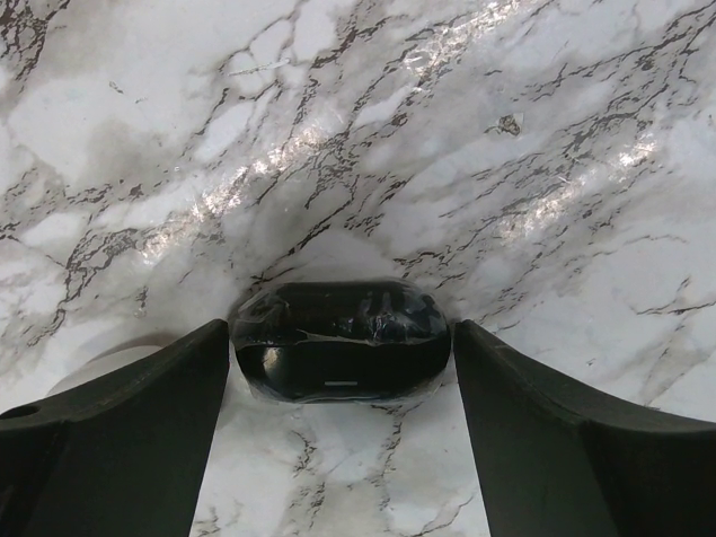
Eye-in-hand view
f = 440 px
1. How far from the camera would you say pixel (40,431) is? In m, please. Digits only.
0.06
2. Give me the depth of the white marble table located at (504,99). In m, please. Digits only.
0.13
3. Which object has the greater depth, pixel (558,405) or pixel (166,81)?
pixel (166,81)
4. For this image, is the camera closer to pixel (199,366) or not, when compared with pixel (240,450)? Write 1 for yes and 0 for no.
1
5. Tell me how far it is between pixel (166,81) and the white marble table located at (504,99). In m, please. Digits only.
0.10
